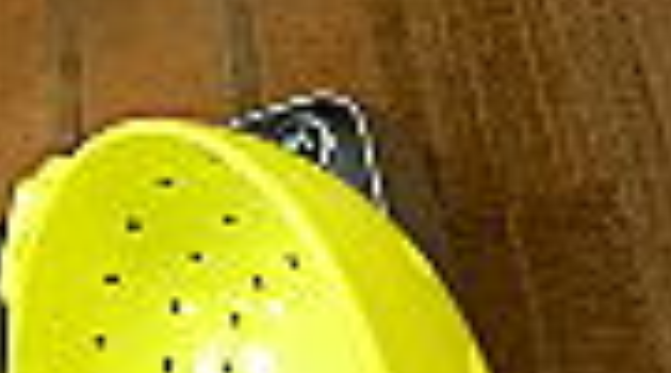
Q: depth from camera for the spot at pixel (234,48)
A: 967 millimeters
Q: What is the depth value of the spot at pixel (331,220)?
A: 159 millimeters
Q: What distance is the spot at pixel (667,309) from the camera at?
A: 688 millimeters
